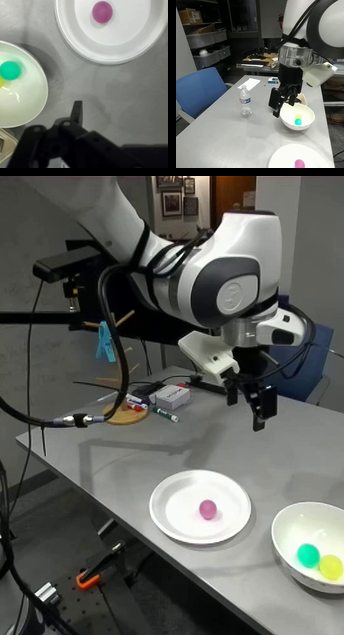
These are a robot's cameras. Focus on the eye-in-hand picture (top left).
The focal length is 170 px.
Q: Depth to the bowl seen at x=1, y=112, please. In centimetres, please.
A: about 38 cm
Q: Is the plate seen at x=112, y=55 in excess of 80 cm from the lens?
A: no
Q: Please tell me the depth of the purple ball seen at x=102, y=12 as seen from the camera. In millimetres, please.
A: about 311 mm
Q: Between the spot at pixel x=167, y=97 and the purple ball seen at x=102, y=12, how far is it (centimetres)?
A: about 28 cm
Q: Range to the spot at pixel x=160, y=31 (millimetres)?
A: about 336 mm
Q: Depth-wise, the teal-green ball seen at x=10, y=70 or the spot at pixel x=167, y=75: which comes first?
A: the teal-green ball seen at x=10, y=70
